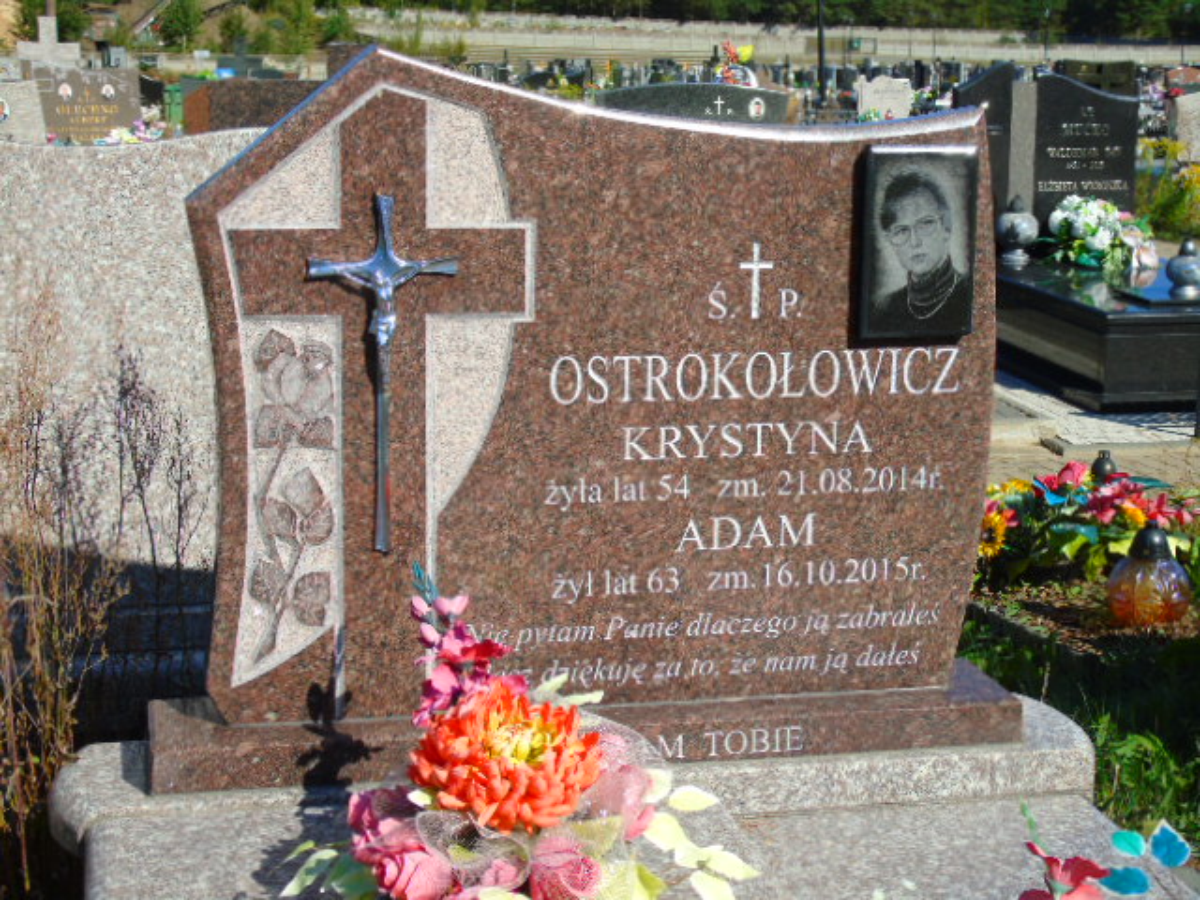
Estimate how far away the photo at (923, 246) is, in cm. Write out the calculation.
Endpoints: (920, 147), (912, 346)
Actual size ≈ 28.8 cm
Apparent size = √((920 − 912)² + (346 − 147)²) = 199 px
Focal length ≈ 2150 px
Distance = focal length × actual size / apparent size = 2150 × 28.8 / 199 = 311.2 cm
